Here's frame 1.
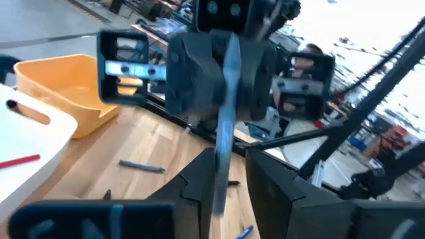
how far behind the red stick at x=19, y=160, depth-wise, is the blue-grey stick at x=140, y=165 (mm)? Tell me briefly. Something like 119 millimetres.
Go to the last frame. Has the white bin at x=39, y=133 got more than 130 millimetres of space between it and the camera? Yes
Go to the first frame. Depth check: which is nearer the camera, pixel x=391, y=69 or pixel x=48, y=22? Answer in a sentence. It looks like pixel x=391, y=69 is nearer.
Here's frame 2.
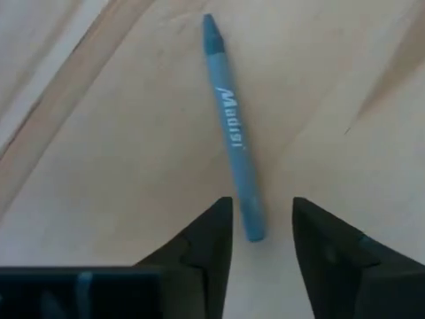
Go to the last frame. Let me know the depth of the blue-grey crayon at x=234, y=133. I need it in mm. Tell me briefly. Around 112 millimetres.
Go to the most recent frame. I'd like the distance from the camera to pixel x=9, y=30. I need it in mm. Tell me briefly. 110 millimetres from the camera.
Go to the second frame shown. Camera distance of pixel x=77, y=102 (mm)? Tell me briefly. Depth: 113 millimetres.
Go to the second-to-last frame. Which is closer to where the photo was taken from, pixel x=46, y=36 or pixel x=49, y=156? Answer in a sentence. Pixel x=49, y=156 is the nearer one.
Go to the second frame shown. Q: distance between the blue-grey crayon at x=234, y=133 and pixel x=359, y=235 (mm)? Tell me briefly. Looks like 59 millimetres.
